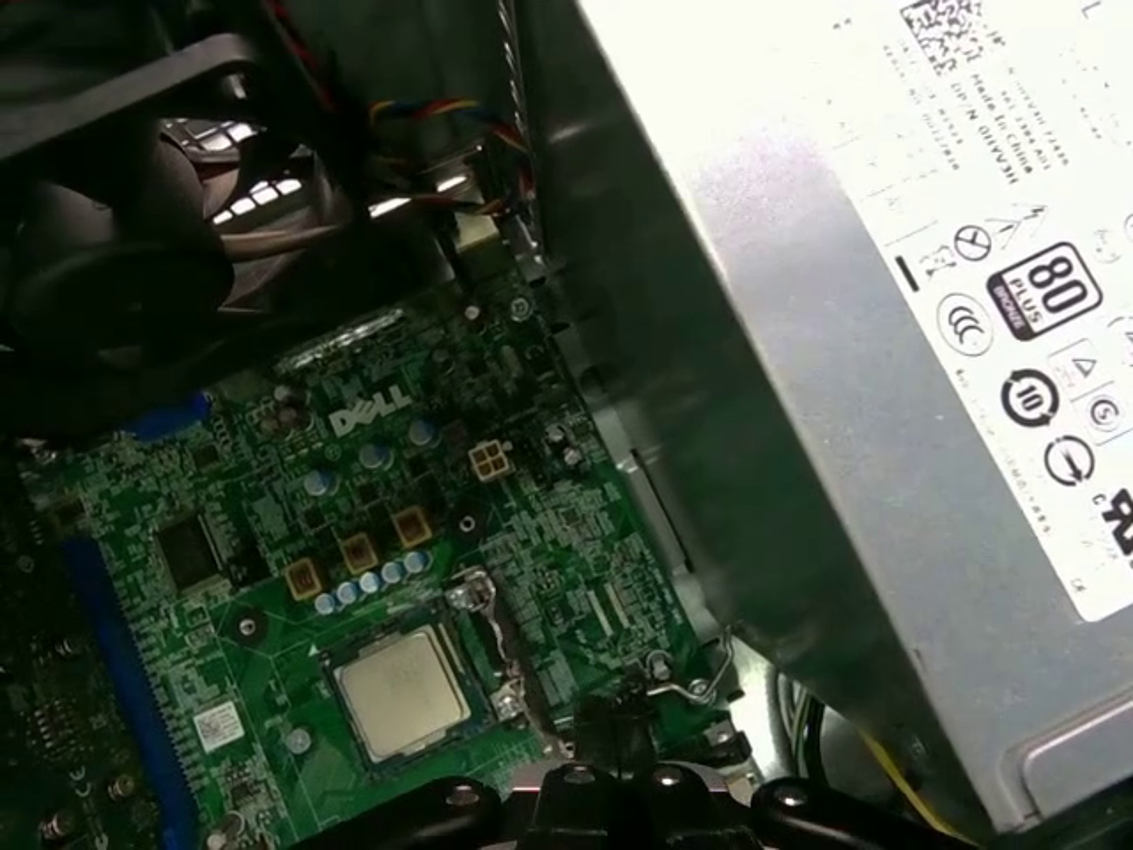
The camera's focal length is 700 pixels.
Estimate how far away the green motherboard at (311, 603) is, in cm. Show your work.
Actual size ≈ 16.1 cm
Endpoints: (145, 679), (615, 464)
Size in pixels = √((615 - 145)² + (679 - 464)²) = 517 px
Depth = focal length · actual size / size in pixels = 700 · 16.1 / 517 = 21.8 cm
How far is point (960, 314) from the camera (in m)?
0.082
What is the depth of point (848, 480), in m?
0.080
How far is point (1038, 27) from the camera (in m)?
0.086
